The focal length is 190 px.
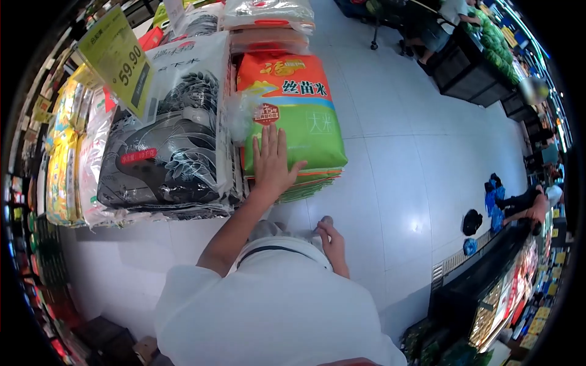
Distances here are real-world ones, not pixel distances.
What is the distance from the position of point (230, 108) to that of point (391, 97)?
1.920 metres

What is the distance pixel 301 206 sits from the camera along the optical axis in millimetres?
1508

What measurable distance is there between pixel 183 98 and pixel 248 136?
0.194m

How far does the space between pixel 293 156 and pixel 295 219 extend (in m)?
1.062

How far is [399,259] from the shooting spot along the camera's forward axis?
1.529 meters

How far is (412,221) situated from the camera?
1566 millimetres

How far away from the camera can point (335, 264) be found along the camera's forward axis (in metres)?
0.501

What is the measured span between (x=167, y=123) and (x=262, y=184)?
249 mm

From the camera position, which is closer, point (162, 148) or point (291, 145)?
point (162, 148)

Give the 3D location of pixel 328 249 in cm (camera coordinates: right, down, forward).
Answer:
(10.8, 17.2, 52.0)

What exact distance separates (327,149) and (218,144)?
28.6cm

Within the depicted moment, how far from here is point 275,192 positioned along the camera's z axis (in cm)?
43.3

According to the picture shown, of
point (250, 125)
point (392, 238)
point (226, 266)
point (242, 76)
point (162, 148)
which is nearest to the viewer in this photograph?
point (162, 148)

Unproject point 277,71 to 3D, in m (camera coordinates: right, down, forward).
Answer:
(-0.040, -0.351, 0.475)

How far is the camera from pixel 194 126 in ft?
0.910

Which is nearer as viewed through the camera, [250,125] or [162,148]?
[162,148]

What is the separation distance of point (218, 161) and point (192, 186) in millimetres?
60

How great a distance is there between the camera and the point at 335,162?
505 millimetres

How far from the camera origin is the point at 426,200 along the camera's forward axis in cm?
157.4

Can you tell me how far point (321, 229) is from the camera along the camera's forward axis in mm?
581

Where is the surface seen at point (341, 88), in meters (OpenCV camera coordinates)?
(0.513, -1.048, 1.686)

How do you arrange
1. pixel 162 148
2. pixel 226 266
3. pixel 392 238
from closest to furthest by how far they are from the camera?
pixel 162 148 < pixel 226 266 < pixel 392 238

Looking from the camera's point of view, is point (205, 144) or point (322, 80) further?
point (322, 80)
